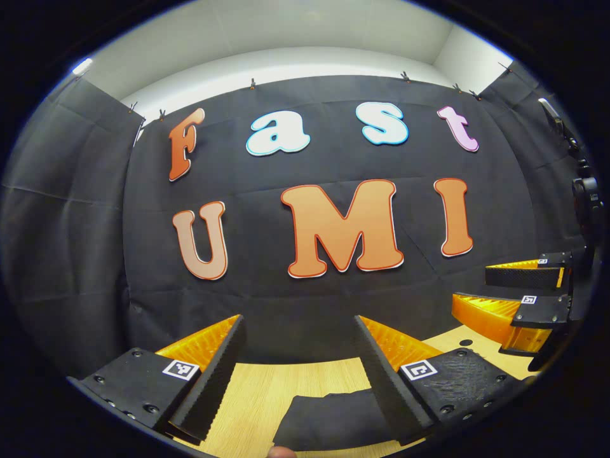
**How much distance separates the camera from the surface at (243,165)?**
About 61.0 cm.

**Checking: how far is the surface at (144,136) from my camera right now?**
About 64.7 cm.

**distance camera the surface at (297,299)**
About 56.0 cm.

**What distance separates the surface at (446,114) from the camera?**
About 50.7 cm.

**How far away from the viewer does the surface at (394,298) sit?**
About 54.7 cm.

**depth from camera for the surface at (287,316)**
About 56.2 cm.

